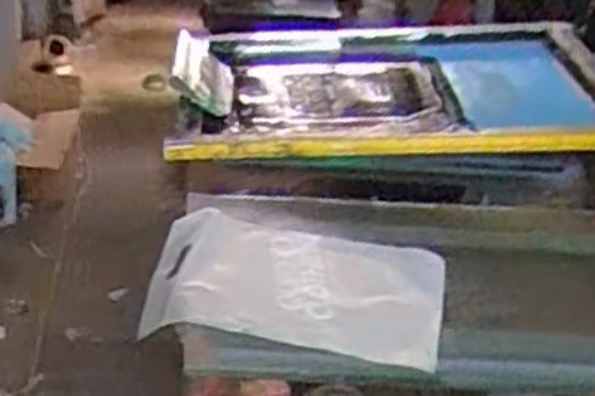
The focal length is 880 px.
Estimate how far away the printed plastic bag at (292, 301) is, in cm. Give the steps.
Edge pixels: (154, 271), (443, 305)
Physical size ≈ 37.4 cm
Apparent size = √((443 - 154)² + (305 - 271)²) = 291 px
Distance = focal length × physical size / apparent size = 880 × 37.4 / 291 = 113.1 cm
